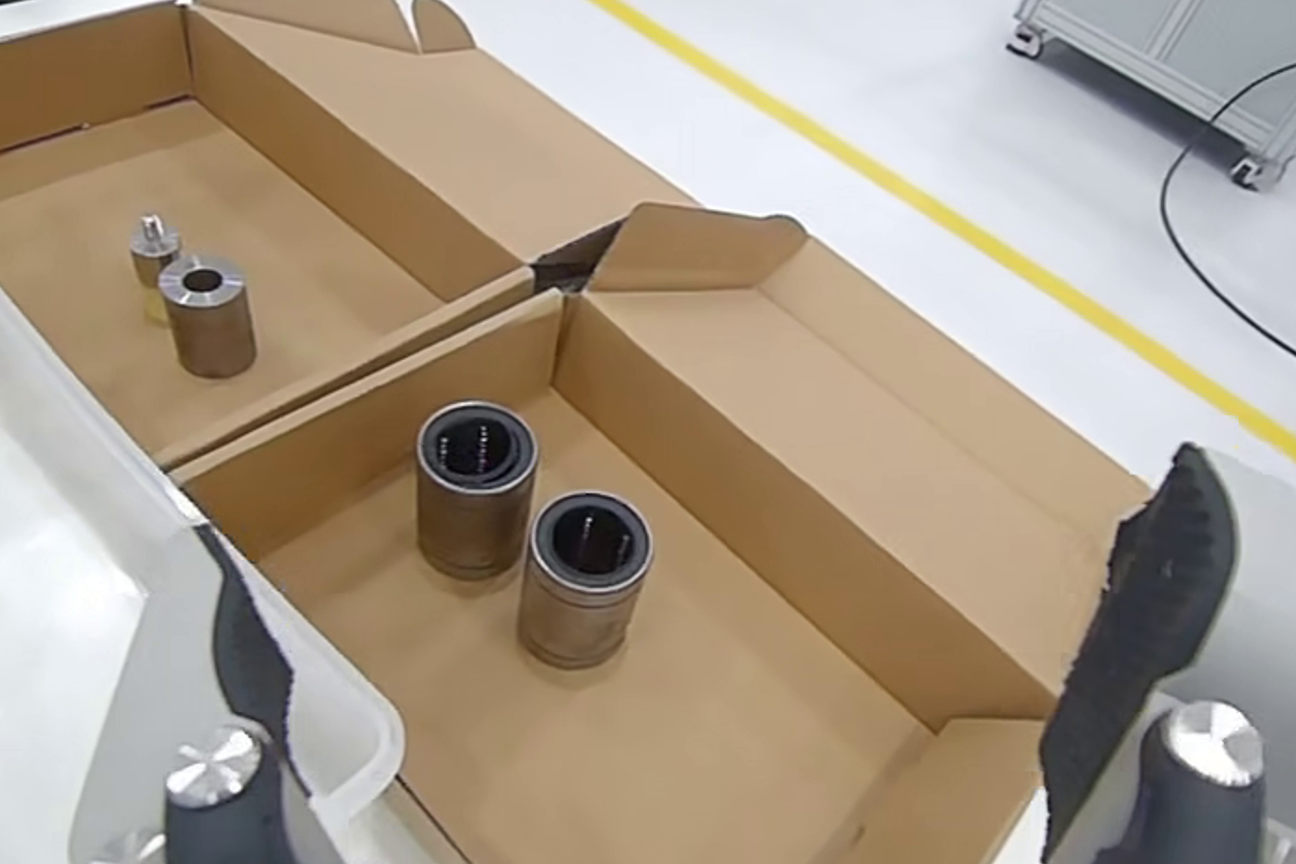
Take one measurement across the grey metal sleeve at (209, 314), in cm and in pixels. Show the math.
Physical size ≈ 6.2 cm
Edge pixels: (192, 256), (229, 377)
Size in pixels = √((229 − 192)² + (377 − 256)²) = 127 px
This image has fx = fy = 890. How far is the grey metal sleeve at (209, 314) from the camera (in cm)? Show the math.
Depth = focal length × physical size ÷ size in pixels = 890 × 6.2 ÷ 127 = 43.4 cm
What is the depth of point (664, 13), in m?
2.296
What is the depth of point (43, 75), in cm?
50.6
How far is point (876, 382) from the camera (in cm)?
61.8
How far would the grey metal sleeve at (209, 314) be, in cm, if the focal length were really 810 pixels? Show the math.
Depth = focal length × physical size ÷ size in pixels = 810 × 6.2 ÷ 127 = 39.5 cm
